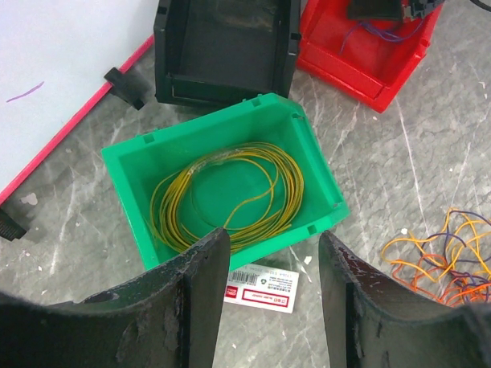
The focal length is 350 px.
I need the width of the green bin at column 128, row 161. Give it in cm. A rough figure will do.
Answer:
About 12 centimetres
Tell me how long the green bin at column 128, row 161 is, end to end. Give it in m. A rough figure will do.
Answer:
About 0.18 metres
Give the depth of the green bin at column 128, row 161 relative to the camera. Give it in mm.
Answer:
About 263 millimetres
